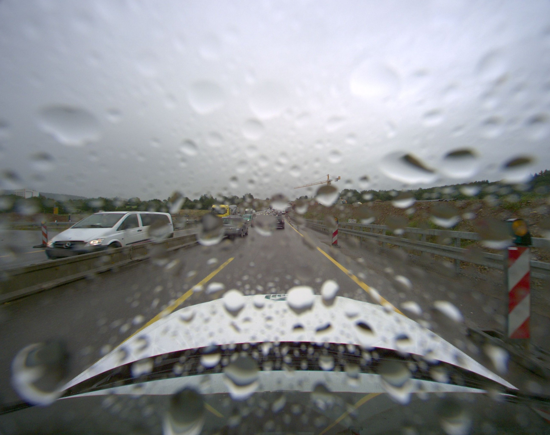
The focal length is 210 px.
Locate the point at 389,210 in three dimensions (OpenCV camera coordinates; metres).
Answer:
(12.80, -0.65, 23.84)

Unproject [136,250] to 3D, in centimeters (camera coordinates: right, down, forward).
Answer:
(-504, 118, 731)

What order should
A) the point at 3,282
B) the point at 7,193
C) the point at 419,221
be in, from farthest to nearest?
1. the point at 7,193
2. the point at 419,221
3. the point at 3,282

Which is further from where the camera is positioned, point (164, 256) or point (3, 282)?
point (164, 256)

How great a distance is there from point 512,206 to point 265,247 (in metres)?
13.9

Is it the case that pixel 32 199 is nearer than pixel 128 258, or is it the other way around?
pixel 128 258

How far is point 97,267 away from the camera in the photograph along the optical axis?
567 cm

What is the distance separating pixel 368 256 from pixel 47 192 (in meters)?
17.2

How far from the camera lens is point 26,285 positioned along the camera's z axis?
4.08 m

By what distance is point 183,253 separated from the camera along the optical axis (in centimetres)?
896

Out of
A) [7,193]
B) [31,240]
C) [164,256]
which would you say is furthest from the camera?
[7,193]

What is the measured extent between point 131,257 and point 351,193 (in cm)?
955

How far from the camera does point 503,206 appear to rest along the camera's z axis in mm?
12000

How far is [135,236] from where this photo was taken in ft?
28.1

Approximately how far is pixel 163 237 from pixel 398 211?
870 inches

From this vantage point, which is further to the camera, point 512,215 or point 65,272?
point 512,215

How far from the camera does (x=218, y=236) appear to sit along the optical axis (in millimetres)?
14105

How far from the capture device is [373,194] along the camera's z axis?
45.6 feet

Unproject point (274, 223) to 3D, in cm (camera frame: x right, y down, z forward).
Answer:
(-57, 91, 2578)

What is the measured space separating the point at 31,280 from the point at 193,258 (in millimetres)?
4019

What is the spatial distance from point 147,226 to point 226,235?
535 centimetres

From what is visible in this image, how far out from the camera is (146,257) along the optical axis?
25.1 ft

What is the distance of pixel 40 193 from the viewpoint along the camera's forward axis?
453 inches
